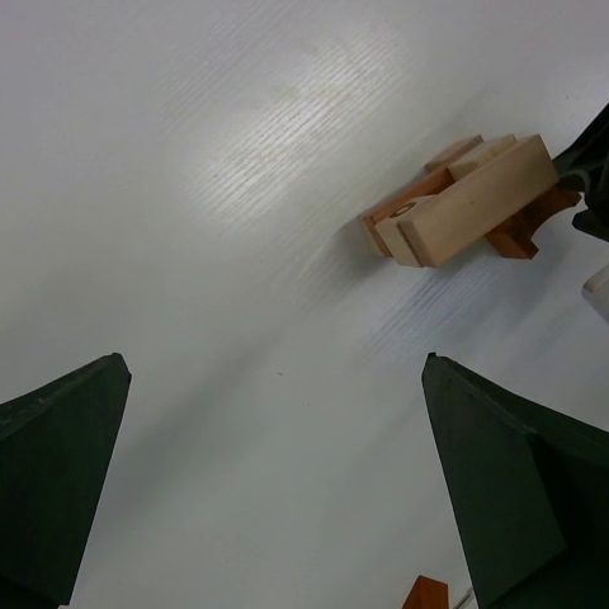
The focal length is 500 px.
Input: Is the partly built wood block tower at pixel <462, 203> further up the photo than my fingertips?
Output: yes
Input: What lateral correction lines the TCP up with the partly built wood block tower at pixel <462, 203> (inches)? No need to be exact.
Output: right by 4
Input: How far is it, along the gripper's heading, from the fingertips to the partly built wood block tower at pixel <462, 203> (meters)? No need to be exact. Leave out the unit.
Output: 0.13
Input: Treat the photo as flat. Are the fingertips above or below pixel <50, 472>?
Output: above
